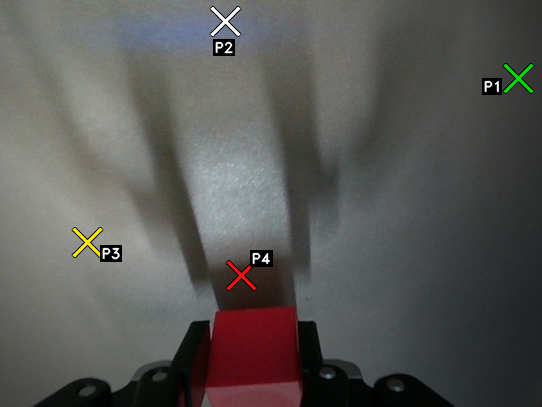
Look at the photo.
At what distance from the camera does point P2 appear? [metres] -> 0.110 meters
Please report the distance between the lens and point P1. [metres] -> 0.127 meters
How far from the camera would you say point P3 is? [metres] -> 0.153 meters
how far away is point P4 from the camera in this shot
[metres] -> 0.171 meters
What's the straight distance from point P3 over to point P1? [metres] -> 0.166 meters
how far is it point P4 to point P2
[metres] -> 0.103 meters
